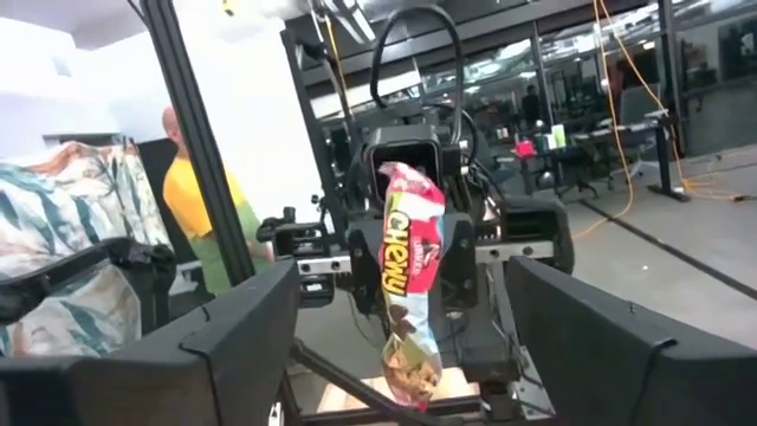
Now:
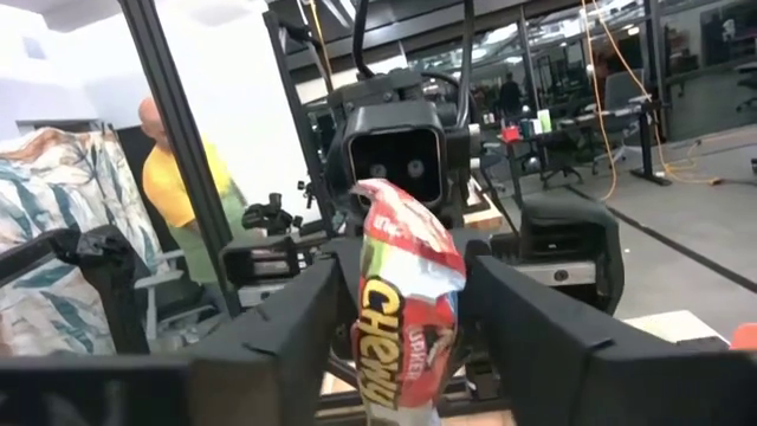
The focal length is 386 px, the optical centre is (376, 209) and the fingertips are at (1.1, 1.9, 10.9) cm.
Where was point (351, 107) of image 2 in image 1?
[368, 130]
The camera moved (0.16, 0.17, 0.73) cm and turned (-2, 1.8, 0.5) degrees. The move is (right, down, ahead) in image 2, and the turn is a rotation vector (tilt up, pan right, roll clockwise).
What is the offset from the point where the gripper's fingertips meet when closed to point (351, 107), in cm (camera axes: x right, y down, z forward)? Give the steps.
Match in image 1: (368, 130)
Lens distortion: small
Without the rotation = (368, 130) rotated by (2, -1.8, -0.5) degrees = (355, 116)
Parallax in y = 116 − 107 = 9 px, too small to triangulate
Depth ≈ 23.6 cm
Right of the camera = (x − centre x) × depth / focal length = (351 − 376) × 23.6 / 386 = -1.5 cm
Down from the camera = (y − centre y) × depth / focal length = (107 − 209) × 23.6 / 386 = -6.2 cm
From the fingertips = (right, down, depth) − fingertips = (-1.5, -6.2, 23.6) − (1.1, 1.9, 10.9) = (-2.6, -8.1, 12.7) cm
If I closed now, would that point be between the fingertips? no
